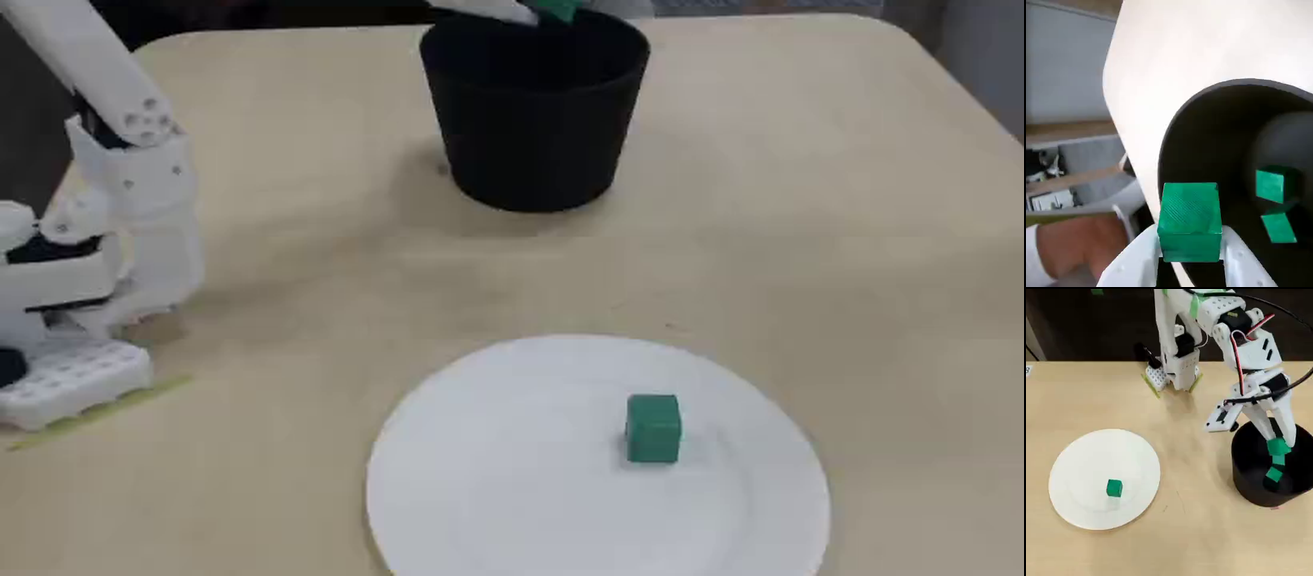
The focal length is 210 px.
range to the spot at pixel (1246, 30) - 0.195 m.
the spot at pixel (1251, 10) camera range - 0.190 m.
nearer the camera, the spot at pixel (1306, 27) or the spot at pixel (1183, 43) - The spot at pixel (1306, 27).
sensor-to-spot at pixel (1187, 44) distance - 0.245 m.
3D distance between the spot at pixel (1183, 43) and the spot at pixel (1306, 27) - 0.126 m.
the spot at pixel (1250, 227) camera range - 0.185 m.
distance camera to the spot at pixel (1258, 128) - 0.178 m.
